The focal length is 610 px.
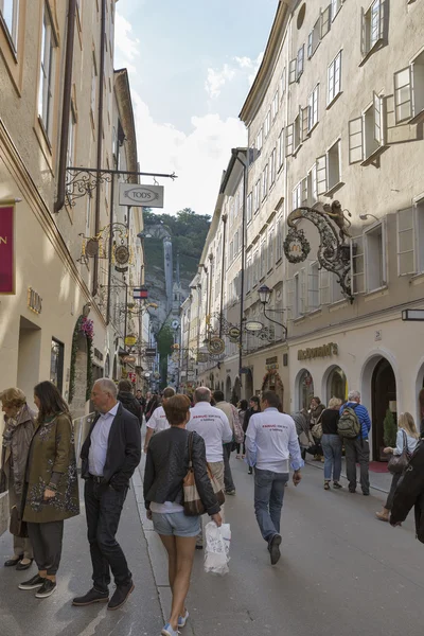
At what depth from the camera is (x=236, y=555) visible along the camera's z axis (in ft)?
22.5

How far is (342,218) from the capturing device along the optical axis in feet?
61.9

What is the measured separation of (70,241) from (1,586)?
10118 mm

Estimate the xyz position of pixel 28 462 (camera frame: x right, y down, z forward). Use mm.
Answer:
(-1636, 1288, 5402)

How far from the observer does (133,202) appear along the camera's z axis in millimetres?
13539

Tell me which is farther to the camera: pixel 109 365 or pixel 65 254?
pixel 109 365

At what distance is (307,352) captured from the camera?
22.9 m

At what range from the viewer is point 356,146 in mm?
17891

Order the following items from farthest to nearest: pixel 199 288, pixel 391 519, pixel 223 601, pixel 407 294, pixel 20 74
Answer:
1. pixel 199 288
2. pixel 407 294
3. pixel 20 74
4. pixel 223 601
5. pixel 391 519

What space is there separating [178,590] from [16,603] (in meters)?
1.52

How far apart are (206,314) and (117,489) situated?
5857cm

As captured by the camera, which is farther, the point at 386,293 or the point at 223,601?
the point at 386,293

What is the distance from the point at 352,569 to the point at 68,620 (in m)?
3.14

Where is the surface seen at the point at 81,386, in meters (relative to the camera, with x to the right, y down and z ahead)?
(-4.02, 2.10, 18.62)

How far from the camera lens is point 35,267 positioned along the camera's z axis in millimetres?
10109

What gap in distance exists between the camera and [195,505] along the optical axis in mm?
4539

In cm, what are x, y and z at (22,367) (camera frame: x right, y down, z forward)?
(-342, 89, 1096)

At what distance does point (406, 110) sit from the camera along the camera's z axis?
48.8 ft

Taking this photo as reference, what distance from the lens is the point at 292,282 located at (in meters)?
25.9

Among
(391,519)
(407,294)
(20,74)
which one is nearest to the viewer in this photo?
(391,519)

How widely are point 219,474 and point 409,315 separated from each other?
6.40 m

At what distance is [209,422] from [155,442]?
2908mm

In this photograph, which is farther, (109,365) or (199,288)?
(199,288)
